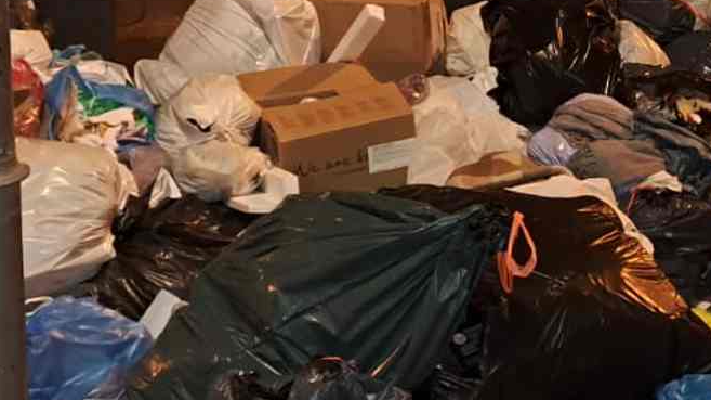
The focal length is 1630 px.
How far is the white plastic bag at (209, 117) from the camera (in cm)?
381.4
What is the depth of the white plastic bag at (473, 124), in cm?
430.9
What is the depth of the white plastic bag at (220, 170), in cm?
364.3
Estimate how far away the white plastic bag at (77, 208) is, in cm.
331.1
